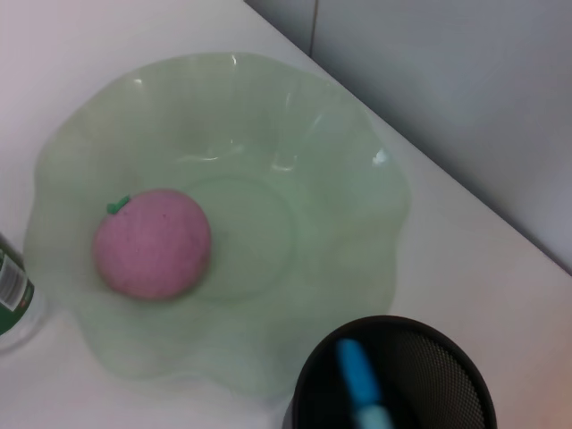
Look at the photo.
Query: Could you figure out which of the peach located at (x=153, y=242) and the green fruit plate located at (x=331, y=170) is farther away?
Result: The green fruit plate is the farther one.
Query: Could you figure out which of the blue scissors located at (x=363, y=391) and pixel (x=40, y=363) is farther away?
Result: Pixel (x=40, y=363) is the farther one.
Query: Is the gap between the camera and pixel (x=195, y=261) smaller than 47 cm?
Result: yes
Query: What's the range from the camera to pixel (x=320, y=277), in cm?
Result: Roughly 34.4 cm from the viewpoint.
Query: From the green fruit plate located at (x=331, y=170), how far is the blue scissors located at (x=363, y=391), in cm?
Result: Just about 16.8 cm.
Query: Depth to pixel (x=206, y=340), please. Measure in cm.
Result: That's 32.5 cm.
